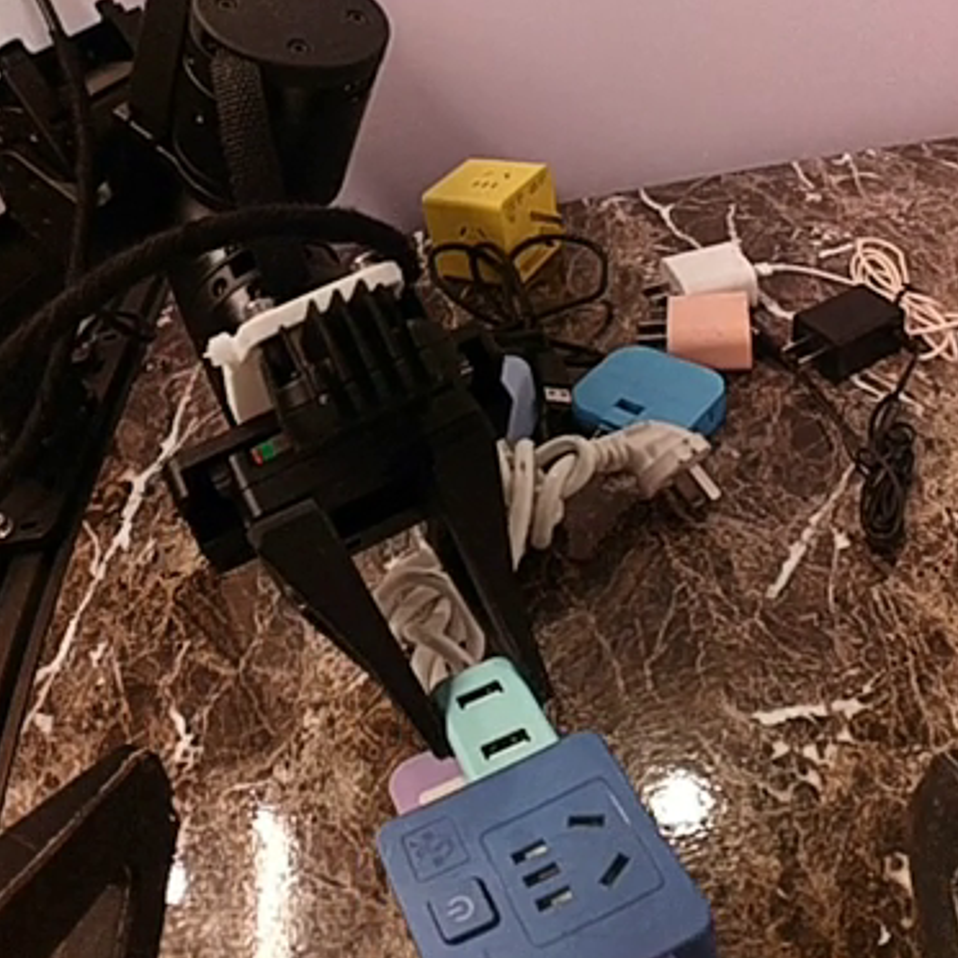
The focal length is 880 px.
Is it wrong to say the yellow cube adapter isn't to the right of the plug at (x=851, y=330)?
no
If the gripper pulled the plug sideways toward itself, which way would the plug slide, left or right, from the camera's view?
left
